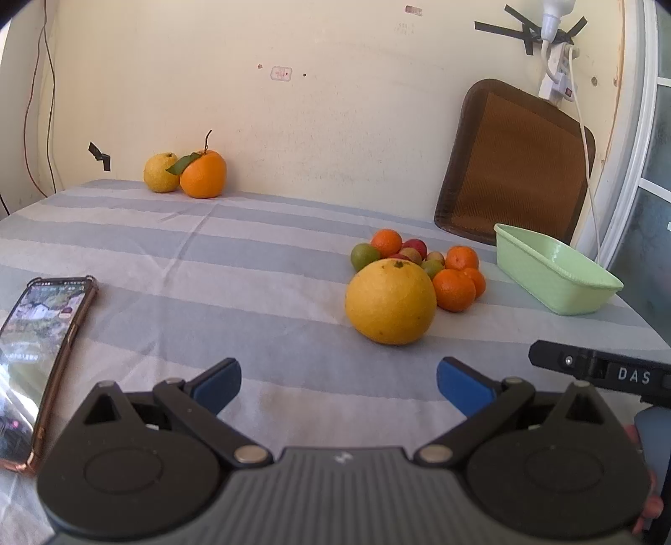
1. What distance separates pixel x=97, y=272 from the camera in inches? Use a full sentence.
The estimated depth of pixel x=97, y=272 from the camera is 8.2 in.
2. Please report the distance between the lens and pixel x=231, y=342. (in inches) Use a full sentence.
As far as I can tell, pixel x=231, y=342 is 7.2 in from the camera.
3. Which is at less depth: pixel x=168, y=245 or pixel x=334, y=229? Use a full sentence.
Out of pixel x=168, y=245 and pixel x=334, y=229, closest to the camera is pixel x=168, y=245.
4. distance camera pixel x=274, y=408
(in inches) Tell me briefly.
Pixel x=274, y=408 appears at a camera distance of 5.8 in.
5. What's the z-distance of pixel x=146, y=325 from the camera in inches? Use a full sentence.
Seen from the camera, pixel x=146, y=325 lies at a depth of 6.9 in.
6. Find out if pixel x=510, y=465 is farther than 1.1 in from the camera
(yes/no)
Yes
